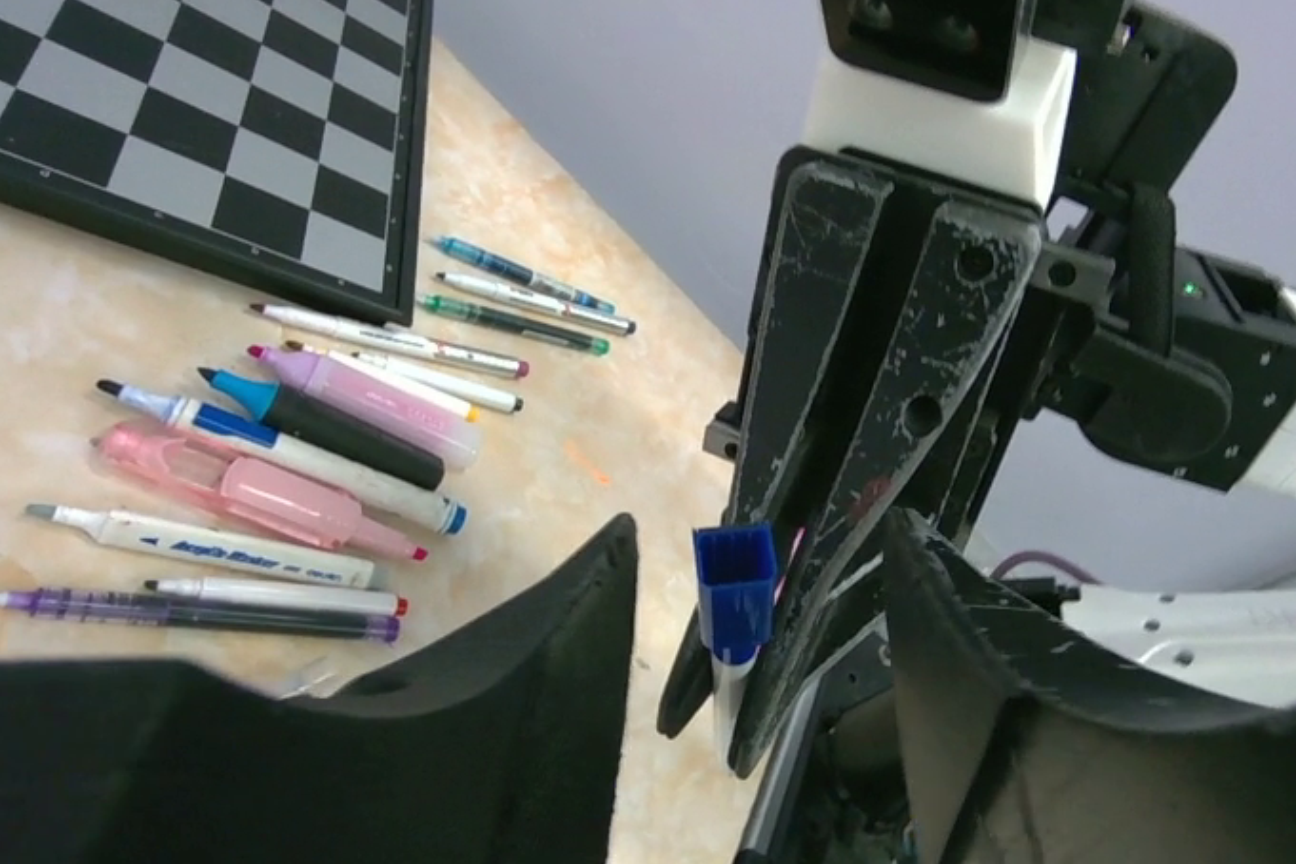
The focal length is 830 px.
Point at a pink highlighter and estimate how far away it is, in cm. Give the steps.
Position in the image: (229, 484)
Opposite edges: (252, 524), (272, 467)
Span in the image = √((272 − 252)² + (524 − 467)²) = 60 px
Physical span ≈ 2.3 cm
Distance = focal length × physical span / span in the image = 830 × 2.3 / 60 = 31.8 cm
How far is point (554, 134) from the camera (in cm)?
63.4
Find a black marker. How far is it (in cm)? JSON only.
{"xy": [286, 408], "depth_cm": 32.5}
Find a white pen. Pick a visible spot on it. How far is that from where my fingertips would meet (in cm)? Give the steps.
Where the fingertips would meet: pixel (767, 529), depth ≈ 14.9 cm
White pen: pixel (341, 328), depth ≈ 37.7 cm
Forward = object depth − fingertip depth = 37.7 − 14.9 = 22.8 cm
Right of the fingertips ≈ -19.6 cm
Down from the fingertips ≈ -6.3 cm
Straight-line distance = √(forward² + right² + down²) = √(22.8² + (-19.6)² + (-6.3)²) = 30.7 cm
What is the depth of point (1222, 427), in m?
0.25
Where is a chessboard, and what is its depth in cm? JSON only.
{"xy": [185, 99], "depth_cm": 37.0}
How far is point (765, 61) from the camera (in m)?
0.58
